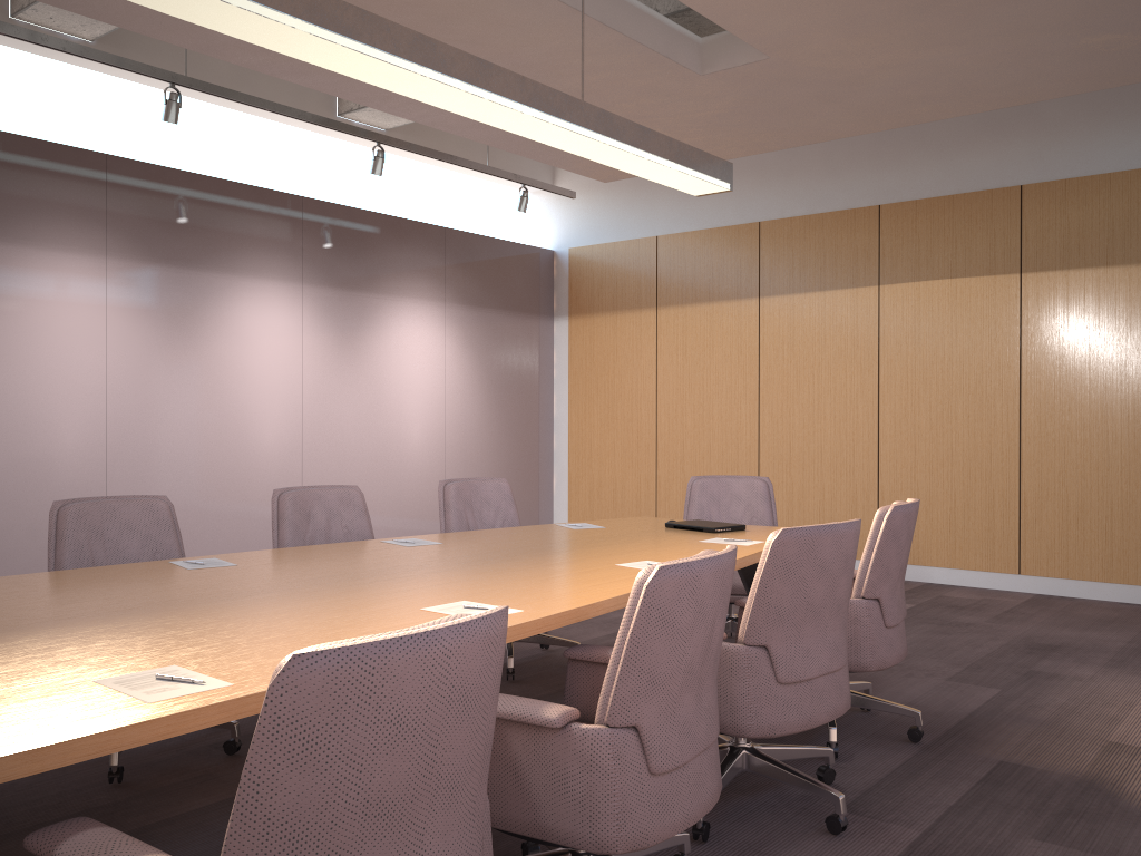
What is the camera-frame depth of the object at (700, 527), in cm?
472.7
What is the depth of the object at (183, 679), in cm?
191.3
